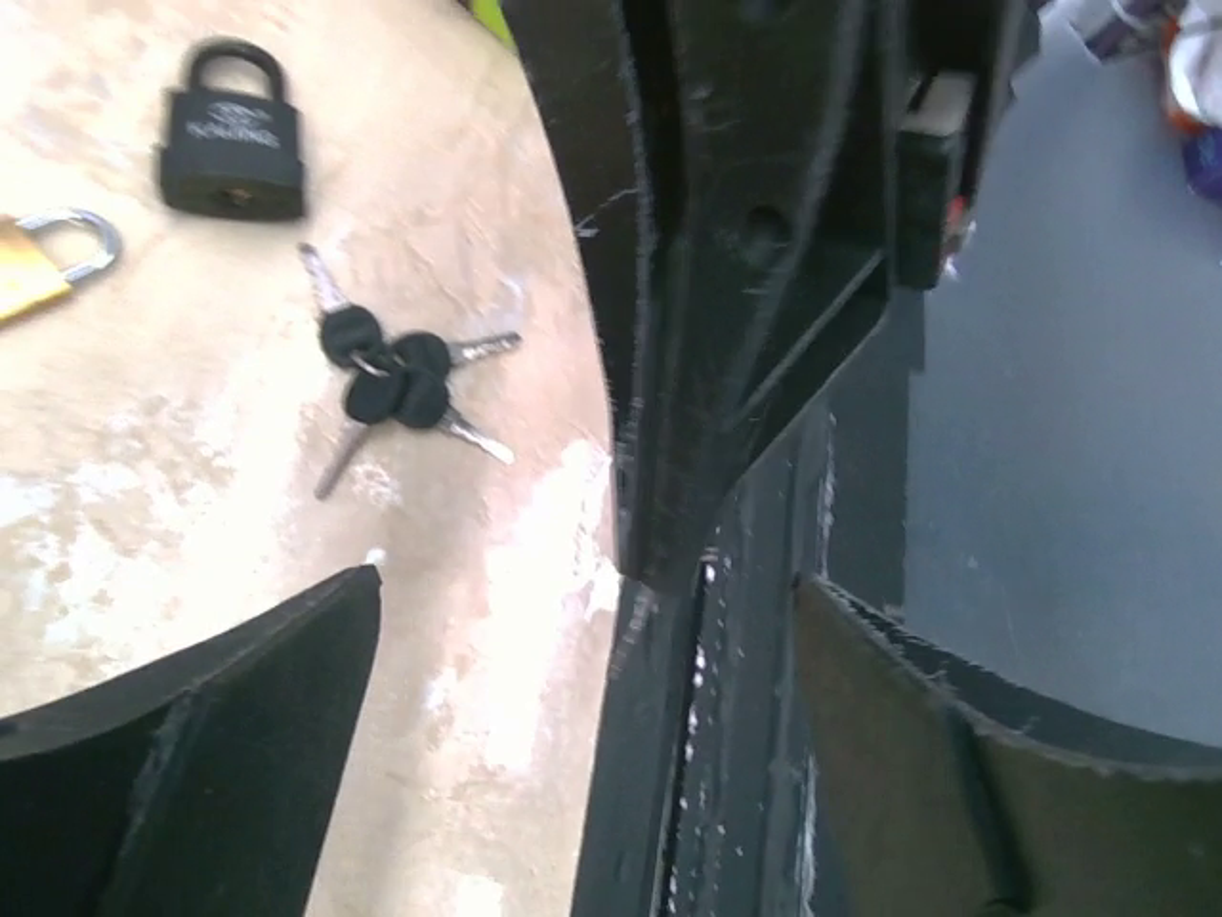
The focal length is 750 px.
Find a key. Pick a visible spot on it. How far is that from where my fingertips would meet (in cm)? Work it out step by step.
Where the fingertips would meet: at (582, 587), depth ≈ 14.8 cm
Key: at (375, 392), depth ≈ 31.6 cm
Ahead = object depth − fingertip depth = 31.6 − 14.8 = 16.8 cm
Right of the fingertips ≈ -9.7 cm
Down from the fingertips ≈ -5.5 cm
Total distance = √(ahead² + right² + down²) = √(16.8² + (-9.7)² + (-5.5)²) = 20.2 cm
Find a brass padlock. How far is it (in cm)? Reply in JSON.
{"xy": [35, 281], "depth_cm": 28.6}
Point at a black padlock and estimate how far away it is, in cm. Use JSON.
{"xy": [231, 153], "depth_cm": 30.7}
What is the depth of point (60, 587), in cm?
26.6
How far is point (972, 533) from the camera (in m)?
0.42
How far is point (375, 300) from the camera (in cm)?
34.0
